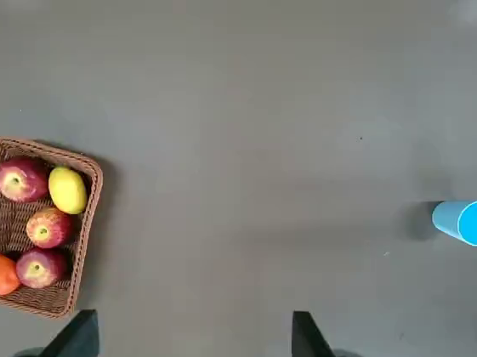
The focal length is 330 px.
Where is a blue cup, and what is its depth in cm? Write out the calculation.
Location: (460, 218)
Endpoints: (458, 201), (458, 239)
Size in the image = 239 − 201 = 38 px
Actual size ≈ 6.6 cm
Depth = focal length × actual size ÷ size in the image = 330 × 6.6 ÷ 38 = 57.3 cm
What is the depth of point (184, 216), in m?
0.626
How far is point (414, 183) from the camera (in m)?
0.613
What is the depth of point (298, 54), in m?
0.584
